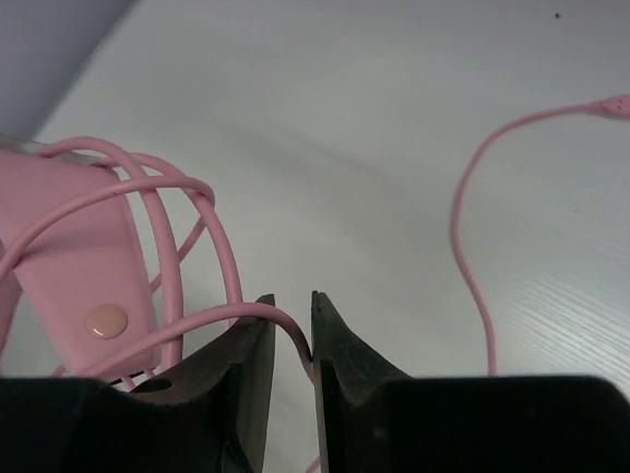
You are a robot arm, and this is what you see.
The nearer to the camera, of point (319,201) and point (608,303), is point (608,303).
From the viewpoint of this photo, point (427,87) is 0.388 m away.
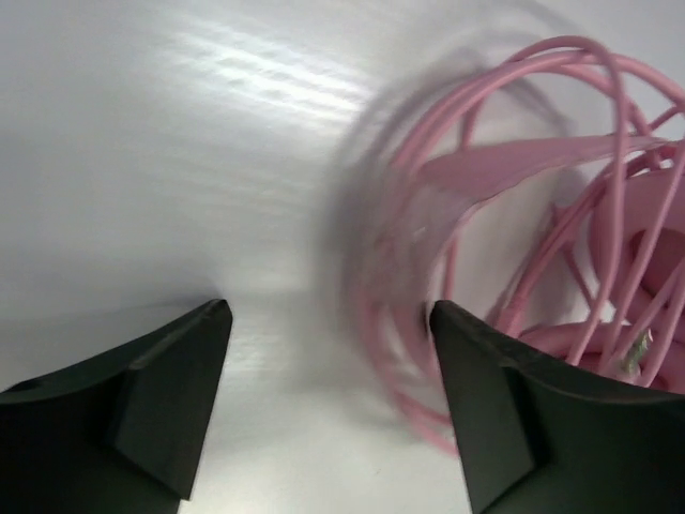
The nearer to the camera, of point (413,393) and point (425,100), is point (425,100).
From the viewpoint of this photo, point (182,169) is 0.133 m away.
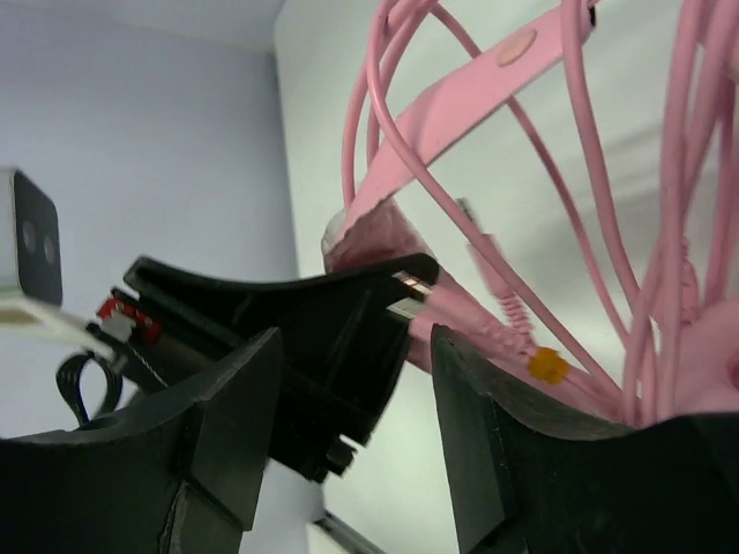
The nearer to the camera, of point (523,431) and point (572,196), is point (523,431).
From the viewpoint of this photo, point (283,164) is 0.723 m away.
